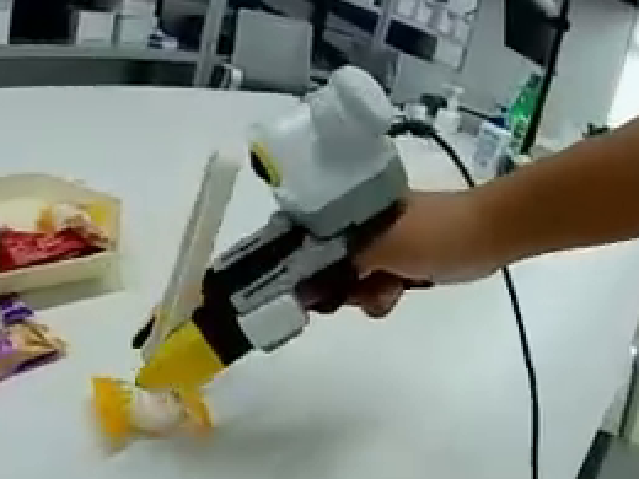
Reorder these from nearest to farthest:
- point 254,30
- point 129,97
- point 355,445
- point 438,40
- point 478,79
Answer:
point 355,445 < point 129,97 < point 254,30 < point 438,40 < point 478,79

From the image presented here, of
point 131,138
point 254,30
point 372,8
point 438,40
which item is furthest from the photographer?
point 438,40

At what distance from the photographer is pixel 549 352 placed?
1.794 feet

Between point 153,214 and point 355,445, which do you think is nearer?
point 355,445

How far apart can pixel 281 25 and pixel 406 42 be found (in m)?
1.69

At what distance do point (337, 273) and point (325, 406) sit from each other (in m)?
0.13

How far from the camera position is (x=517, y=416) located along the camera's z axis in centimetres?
42.0

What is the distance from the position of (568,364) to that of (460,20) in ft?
14.71

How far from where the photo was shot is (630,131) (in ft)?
0.85

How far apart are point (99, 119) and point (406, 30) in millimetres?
3714

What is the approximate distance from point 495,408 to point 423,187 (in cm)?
64.9

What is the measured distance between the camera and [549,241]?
0.947 ft

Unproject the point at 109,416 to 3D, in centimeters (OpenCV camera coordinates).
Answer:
(-12.5, 10.7, 28.2)

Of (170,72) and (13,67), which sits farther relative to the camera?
(170,72)

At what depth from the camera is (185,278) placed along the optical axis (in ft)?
0.91

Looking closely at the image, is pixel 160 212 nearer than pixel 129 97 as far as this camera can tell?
Yes

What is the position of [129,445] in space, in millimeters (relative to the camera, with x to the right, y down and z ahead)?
(-110, 122, 274)

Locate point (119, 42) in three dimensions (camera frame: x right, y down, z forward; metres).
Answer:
(-0.983, -1.037, 2.396)

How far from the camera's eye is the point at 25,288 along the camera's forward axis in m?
0.36

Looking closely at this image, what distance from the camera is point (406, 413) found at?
38.2cm

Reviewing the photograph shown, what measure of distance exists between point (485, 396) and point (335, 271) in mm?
244

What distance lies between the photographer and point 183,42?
276.4 cm

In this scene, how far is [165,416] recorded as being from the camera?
288 mm
